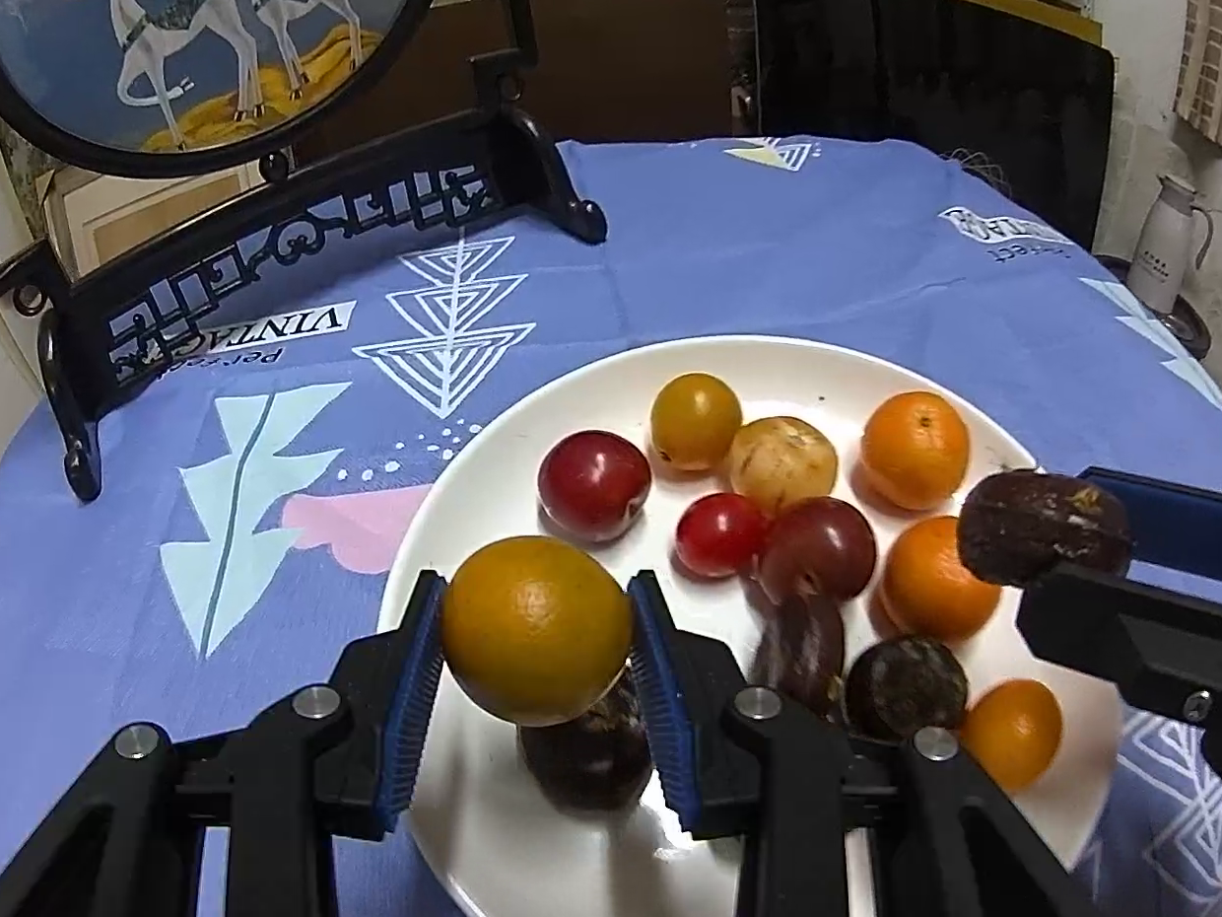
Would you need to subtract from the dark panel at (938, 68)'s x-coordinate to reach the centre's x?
yes
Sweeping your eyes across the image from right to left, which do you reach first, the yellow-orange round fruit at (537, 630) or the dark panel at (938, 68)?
the dark panel
